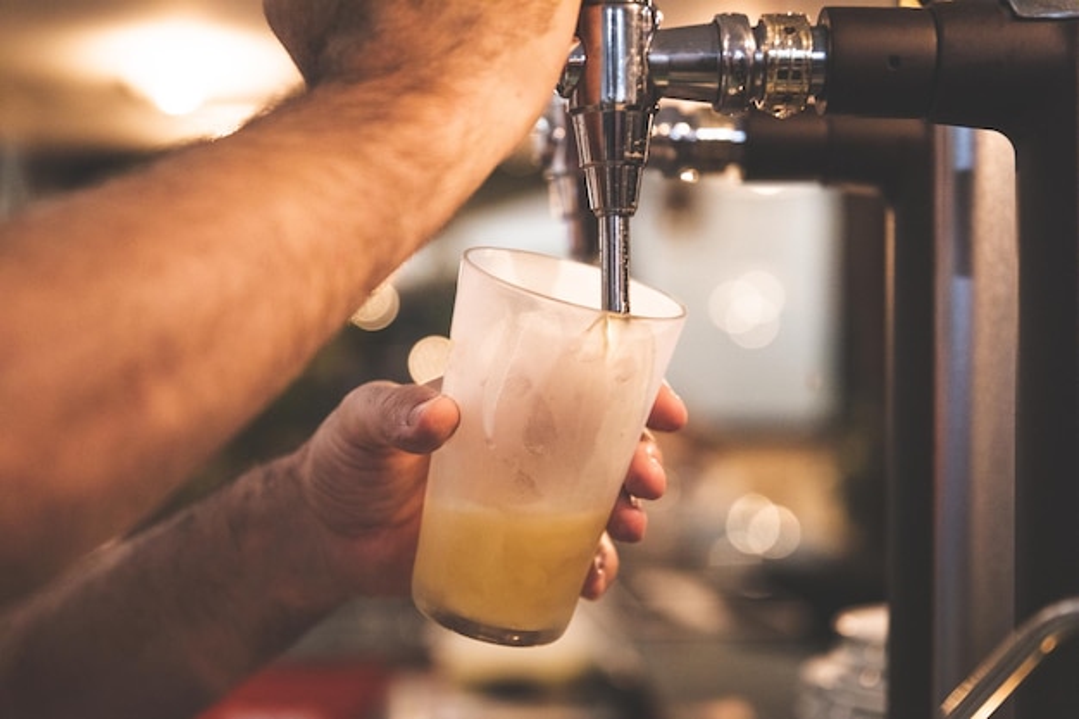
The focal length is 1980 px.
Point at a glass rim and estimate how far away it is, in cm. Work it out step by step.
Position in the image: (581, 266)
Edge pixels: (464, 254), (685, 314)
Size in the image = sqrt((685 - 464)^2 + (314 - 254)^2) = 229 px
Physical size: about 8.8 cm
Distance from the camera = focal length * physical size / size in the image = 1980 * 8.8 / 229 = 76.1 cm
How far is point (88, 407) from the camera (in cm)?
56.2
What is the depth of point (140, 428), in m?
0.571
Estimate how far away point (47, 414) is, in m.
0.556
